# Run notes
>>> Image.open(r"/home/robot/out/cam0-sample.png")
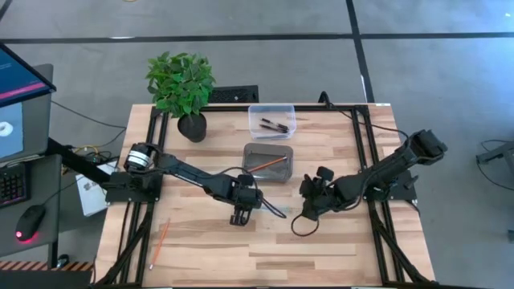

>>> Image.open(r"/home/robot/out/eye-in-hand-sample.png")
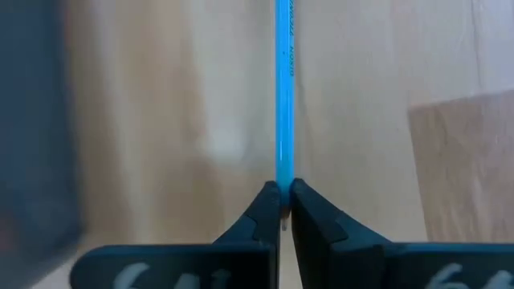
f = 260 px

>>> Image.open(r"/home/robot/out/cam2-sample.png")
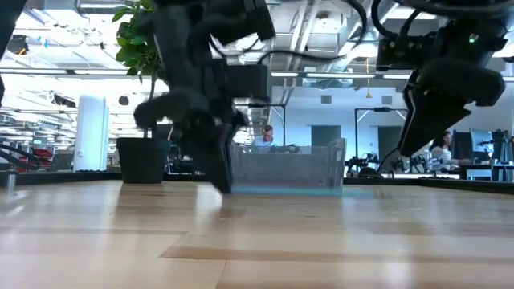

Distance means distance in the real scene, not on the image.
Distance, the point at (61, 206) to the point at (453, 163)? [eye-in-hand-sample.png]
186 mm
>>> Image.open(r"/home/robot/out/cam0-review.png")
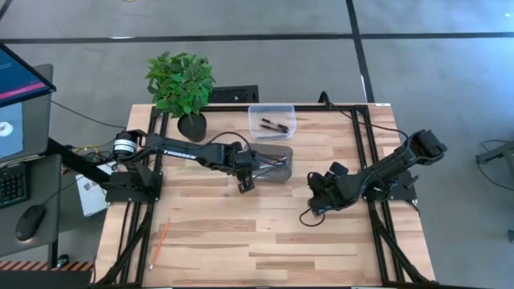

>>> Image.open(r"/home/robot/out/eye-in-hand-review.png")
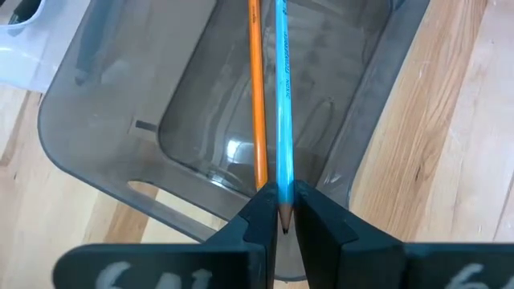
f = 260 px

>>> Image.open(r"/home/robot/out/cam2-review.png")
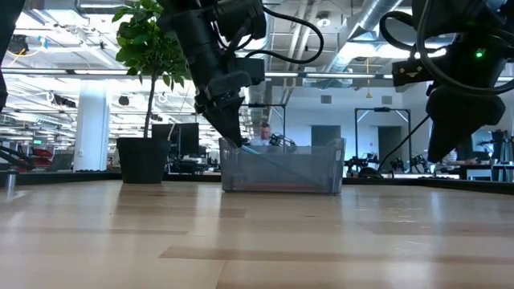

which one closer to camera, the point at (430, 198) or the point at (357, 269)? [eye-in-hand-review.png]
the point at (357, 269)
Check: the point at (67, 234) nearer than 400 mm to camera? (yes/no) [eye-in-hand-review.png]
yes
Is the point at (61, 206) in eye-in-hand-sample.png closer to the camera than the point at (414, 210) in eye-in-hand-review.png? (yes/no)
yes
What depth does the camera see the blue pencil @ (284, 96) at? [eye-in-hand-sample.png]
112 mm
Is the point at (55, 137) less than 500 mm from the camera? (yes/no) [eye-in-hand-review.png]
yes
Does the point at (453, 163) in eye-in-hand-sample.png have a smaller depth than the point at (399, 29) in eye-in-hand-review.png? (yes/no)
yes
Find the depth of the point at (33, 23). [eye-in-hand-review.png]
203 mm
